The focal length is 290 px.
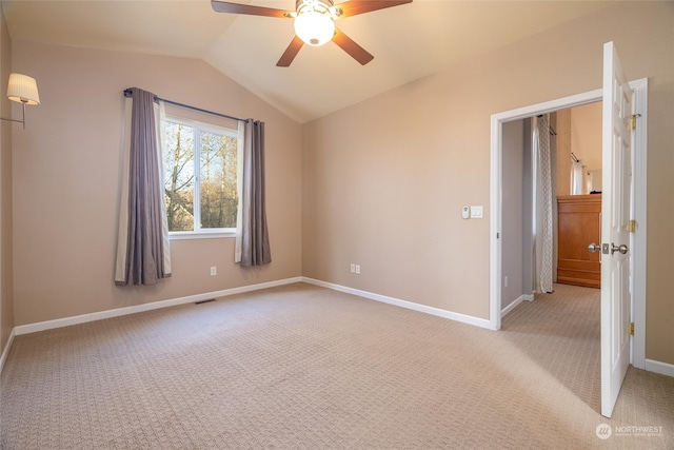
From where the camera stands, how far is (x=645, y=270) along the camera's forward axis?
211 cm

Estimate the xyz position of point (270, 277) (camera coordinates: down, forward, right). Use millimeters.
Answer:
(861, 4773, -1093)

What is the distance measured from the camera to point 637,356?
2145mm

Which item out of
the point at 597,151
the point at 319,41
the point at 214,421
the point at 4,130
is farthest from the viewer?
the point at 597,151

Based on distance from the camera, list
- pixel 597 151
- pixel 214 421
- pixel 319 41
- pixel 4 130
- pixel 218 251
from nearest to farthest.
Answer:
pixel 214 421 < pixel 319 41 < pixel 4 130 < pixel 218 251 < pixel 597 151

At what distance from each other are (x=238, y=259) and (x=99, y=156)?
2062mm

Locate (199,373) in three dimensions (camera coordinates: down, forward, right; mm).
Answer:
(1076, 2115, -996)

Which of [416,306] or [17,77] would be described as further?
[416,306]

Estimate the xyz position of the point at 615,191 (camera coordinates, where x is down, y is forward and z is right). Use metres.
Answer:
(-0.19, 1.67, 1.59)

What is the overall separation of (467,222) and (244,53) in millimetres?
3356

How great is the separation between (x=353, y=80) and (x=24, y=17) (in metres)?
3.17

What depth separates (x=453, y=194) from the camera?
319cm

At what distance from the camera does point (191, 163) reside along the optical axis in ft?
13.1

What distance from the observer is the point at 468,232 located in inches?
121

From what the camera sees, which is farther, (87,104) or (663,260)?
(87,104)

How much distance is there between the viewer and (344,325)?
3.07m

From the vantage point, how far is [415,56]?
3117 millimetres

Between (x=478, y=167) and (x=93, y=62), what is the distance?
13.9 feet

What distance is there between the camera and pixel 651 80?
2.09m

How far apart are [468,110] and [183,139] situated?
11.6ft

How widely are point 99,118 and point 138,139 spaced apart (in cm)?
41

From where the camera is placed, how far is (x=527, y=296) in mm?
3971

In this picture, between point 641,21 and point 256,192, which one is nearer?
point 641,21
